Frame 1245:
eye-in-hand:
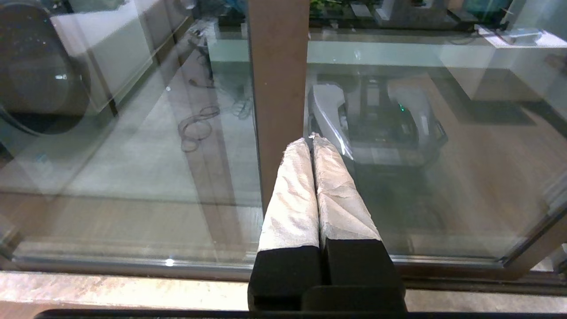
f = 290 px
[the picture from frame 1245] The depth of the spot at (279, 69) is 0.382 m.
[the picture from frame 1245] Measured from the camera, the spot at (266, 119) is 0.445 m away.
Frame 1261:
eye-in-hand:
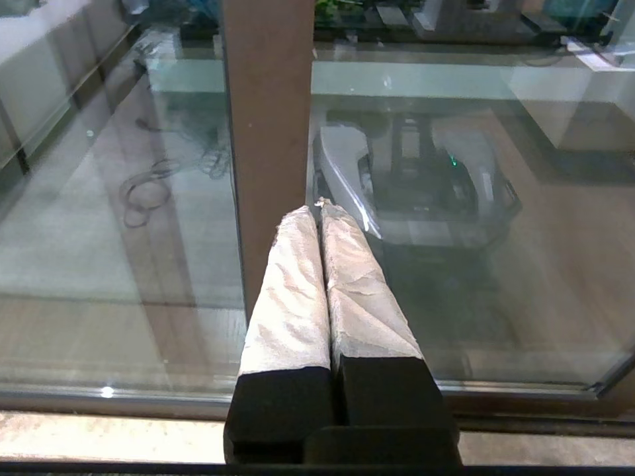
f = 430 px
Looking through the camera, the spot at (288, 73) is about 0.362 m away.
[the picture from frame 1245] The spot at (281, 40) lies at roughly 0.353 m from the camera.
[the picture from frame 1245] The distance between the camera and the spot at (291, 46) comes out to 0.358 m.
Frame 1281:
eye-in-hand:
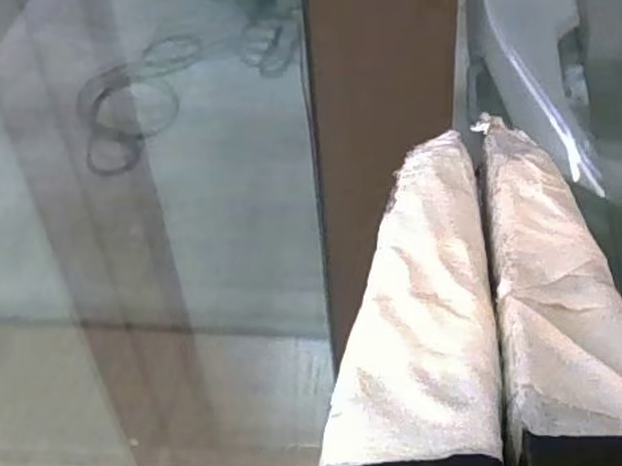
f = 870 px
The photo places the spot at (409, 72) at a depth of 0.440 m.
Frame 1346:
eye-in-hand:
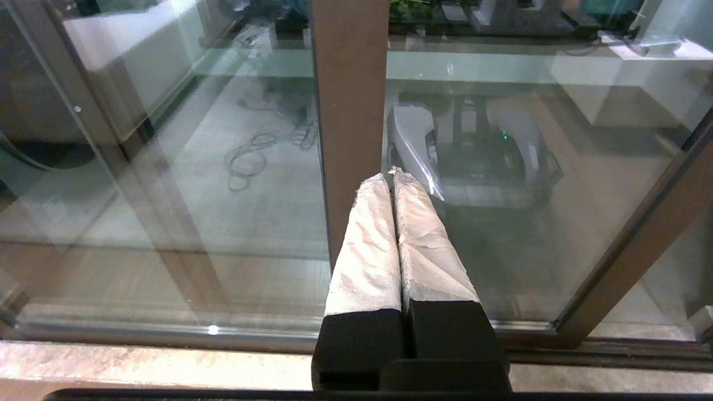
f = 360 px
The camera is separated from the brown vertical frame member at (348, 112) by 0.404 m.
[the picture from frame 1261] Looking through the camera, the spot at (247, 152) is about 0.418 m away.
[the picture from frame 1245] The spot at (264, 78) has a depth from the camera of 0.392 m.
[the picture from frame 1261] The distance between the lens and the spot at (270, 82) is 0.367 m.
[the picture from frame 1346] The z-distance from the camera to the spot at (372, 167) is 0.469 m.
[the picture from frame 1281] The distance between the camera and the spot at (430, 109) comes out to 0.457 m.
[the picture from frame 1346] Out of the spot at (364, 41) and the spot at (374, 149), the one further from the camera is the spot at (374, 149).
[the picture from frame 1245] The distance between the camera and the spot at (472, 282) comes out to 0.910 m.
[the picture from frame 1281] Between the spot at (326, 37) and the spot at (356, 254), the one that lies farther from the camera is the spot at (356, 254).
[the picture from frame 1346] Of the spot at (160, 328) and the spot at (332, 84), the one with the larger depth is the spot at (160, 328).
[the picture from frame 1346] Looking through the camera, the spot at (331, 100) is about 0.393 m away.
